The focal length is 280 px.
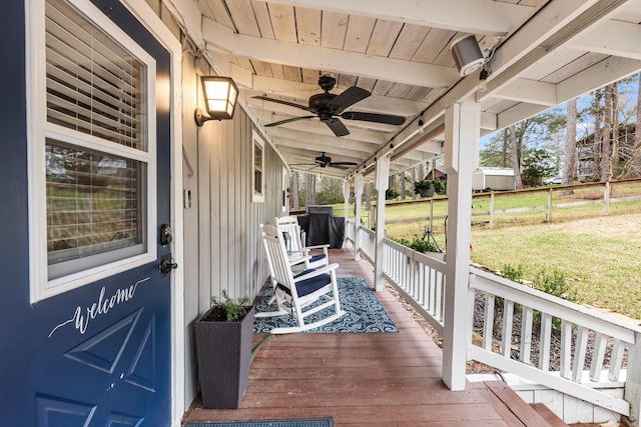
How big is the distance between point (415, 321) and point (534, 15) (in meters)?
2.86

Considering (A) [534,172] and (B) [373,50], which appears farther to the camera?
(A) [534,172]

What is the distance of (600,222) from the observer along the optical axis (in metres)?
8.08

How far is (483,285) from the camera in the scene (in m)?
2.15

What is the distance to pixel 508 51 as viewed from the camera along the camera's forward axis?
1.45 metres

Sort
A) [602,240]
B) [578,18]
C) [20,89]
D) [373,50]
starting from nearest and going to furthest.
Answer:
1. [20,89]
2. [578,18]
3. [373,50]
4. [602,240]

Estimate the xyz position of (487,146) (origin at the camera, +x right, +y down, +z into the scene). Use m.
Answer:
(11.20, -4.51, 19.00)

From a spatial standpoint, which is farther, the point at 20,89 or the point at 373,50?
the point at 373,50

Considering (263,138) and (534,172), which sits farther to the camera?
(534,172)

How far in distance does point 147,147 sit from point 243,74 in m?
1.50

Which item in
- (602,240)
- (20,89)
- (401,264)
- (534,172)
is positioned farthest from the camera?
(534,172)

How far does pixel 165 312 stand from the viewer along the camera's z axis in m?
1.48

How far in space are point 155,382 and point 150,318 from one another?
1.09 ft

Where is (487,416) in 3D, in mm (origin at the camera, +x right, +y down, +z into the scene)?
(1042, 1270, 1767)

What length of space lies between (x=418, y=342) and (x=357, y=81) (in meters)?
2.48

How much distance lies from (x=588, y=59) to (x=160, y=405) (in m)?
3.02

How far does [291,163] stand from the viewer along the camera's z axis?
7.96m

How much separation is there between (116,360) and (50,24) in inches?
46.0

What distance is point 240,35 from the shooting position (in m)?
1.92

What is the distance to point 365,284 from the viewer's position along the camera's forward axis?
4551 millimetres

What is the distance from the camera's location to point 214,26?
1849 millimetres

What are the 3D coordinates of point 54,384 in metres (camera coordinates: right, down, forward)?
(-0.79, 0.51, 0.83)

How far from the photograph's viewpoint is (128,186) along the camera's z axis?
1235mm
